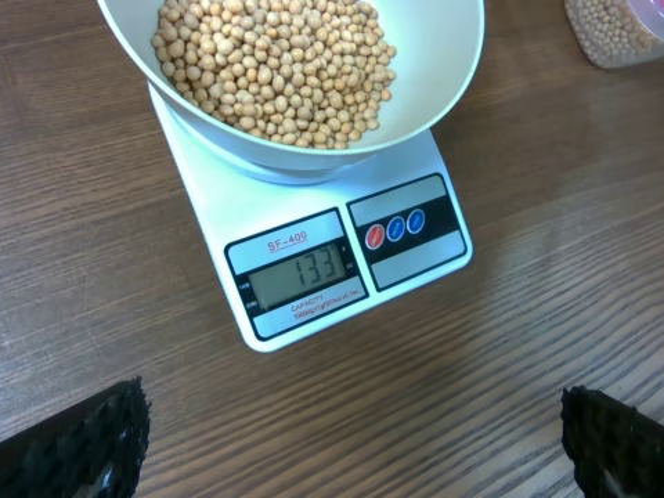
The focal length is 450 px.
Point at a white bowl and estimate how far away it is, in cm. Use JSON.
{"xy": [435, 28], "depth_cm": 23.9}
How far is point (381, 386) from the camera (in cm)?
27.1
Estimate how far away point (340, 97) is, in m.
0.237
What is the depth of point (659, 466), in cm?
6.9
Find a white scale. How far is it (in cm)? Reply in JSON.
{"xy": [327, 244], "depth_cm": 25.6}
